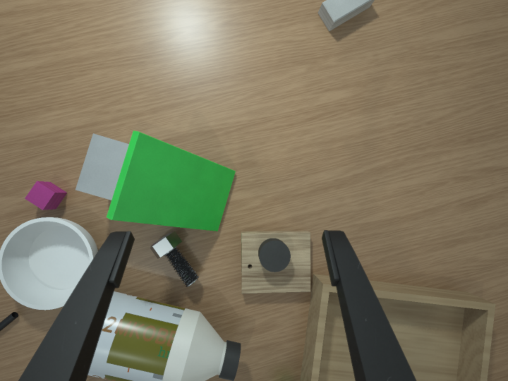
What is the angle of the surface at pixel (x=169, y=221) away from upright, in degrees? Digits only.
38
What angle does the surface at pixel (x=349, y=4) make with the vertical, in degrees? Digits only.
90
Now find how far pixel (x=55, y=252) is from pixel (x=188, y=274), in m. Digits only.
0.134
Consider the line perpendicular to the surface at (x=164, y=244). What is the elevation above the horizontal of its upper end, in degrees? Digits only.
89
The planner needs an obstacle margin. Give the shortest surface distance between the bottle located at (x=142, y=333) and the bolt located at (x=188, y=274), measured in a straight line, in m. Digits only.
0.018
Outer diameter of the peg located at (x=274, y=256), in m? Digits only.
0.030
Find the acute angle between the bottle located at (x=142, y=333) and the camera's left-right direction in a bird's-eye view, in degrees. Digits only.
15
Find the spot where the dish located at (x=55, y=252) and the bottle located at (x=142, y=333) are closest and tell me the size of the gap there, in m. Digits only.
0.006
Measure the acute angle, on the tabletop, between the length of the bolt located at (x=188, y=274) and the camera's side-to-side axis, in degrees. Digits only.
55
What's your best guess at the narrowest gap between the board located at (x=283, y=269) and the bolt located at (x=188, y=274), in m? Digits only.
0.041
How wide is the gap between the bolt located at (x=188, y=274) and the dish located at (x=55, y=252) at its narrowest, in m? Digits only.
0.048
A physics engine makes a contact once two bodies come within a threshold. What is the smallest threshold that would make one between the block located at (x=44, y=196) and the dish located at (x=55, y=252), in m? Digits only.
0.007
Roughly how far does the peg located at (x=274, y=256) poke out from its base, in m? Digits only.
0.015
